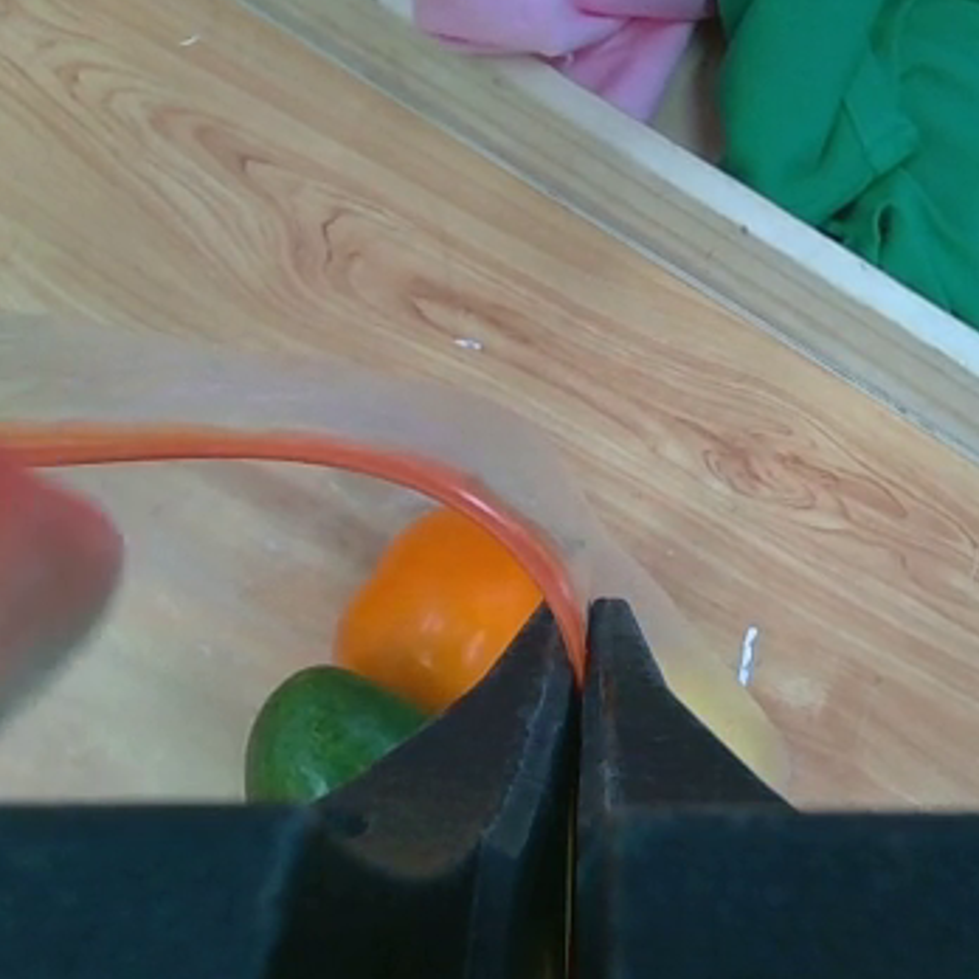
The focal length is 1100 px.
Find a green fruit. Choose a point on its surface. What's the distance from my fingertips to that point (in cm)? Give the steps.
Where the fingertips would meet: pixel (585, 626), depth: about 14.9 cm
Green fruit: pixel (324, 727), depth: about 25.9 cm
Forward = object depth - fingertip depth = 25.9 - 14.9 = 11.0 cm
Right of the fingertips: about -6.6 cm
Down from the fingertips: about 3.8 cm
Total distance = sqrt(forward^2 + right^2 + down^2) = sqrt(11.0^2 + (-6.6)^2 + 3.8^2) = 13.4 cm
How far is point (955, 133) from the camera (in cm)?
43.3
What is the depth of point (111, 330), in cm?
38.5
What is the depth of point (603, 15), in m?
0.42
